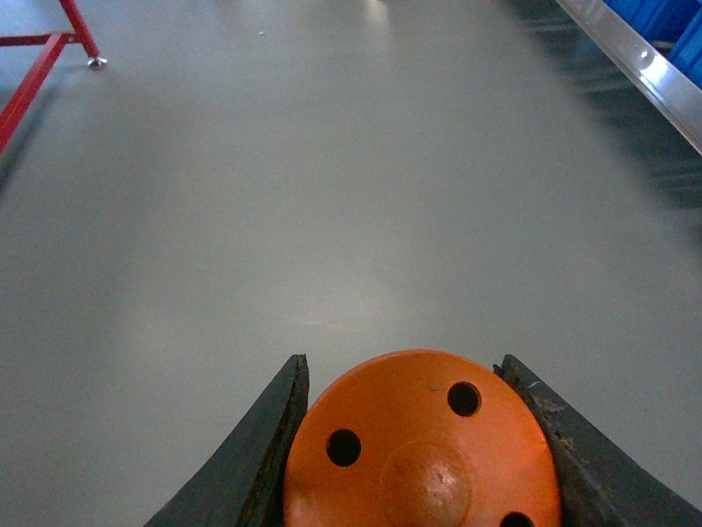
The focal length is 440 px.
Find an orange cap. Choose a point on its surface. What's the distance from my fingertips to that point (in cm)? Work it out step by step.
Where the fingertips would meet: at (396, 371), depth ≈ 10.1 cm
Orange cap: at (422, 450), depth ≈ 7.2 cm
Ahead = object depth - fingertip depth = 7.2 - 10.1 = -2.9 cm
Right of the fingertips ≈ 0.2 cm
Down from the fingertips ≈ 0.6 cm
Total distance = √(ahead² + right² + down²) = √((-2.9)² + 0.2² + 0.6²) = 3.0 cm
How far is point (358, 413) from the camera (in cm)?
7.6
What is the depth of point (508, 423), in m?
0.076
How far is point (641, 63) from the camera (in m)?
1.344
